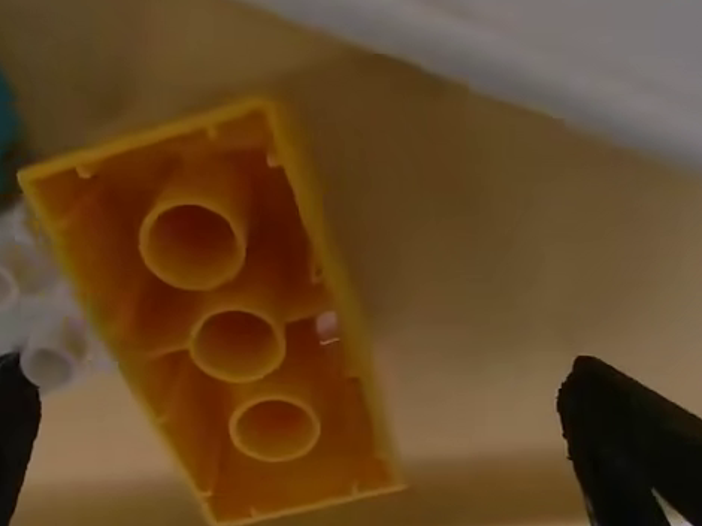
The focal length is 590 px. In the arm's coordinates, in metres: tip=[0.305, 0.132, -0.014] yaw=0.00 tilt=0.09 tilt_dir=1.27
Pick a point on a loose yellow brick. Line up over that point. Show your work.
Loose yellow brick: at (235, 419)
Where the gripper would land: (293, 390)
Gap right in the image ≈ -0.009 m
Gap up in the image ≈ 0.002 m
Image right, in the arm's axes = (cos(yaw), sin(yaw)) = (cos(0.00), sin(0.00)) = (1.000, 0.000)
Image up, in the arm's axes = (-sin(yaw), cos(yaw)) = (0.000, 1.000)
Move = gap right × image right + gap up × image up = -0.009 × (1.000, 0.000) + 0.002 × (0.000, 1.000) = (-0.009, 0.002) m
Target = tip + move = (0.305, 0.132) + (-0.009, 0.002) = (0.296, 0.134) m
Distance to move = √((-0.009)² + 0.002²) = 0.009 m
Already lined up (within 0.02 m)? 0.009 < 0.02, so yes
